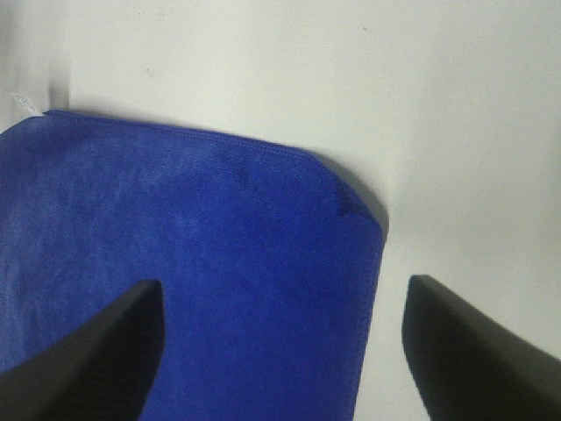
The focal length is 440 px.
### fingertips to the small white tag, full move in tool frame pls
194 millimetres to the left, 16 millimetres up and 250 millimetres forward

